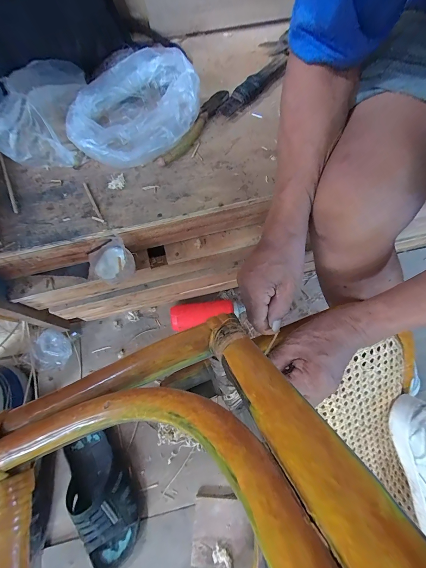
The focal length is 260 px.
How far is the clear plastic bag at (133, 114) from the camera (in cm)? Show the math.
Endpoints: (86, 155), (189, 60)
True size ≈ 19.0 cm
Apparent size = √((189 - 86)² + (155 - 60)²) = 140 px
Depth = focal length × true size / apparent size = 260 × 19.0 / 140 = 35.3 cm
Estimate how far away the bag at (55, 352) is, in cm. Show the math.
Endpoints: (49, 328), (49, 370)
True size ≈ 8.7 cm
Apparent size = 370 - 328 = 42 px
Depth = focal length × true size / apparent size = 260 × 8.7 / 42 = 53.9 cm
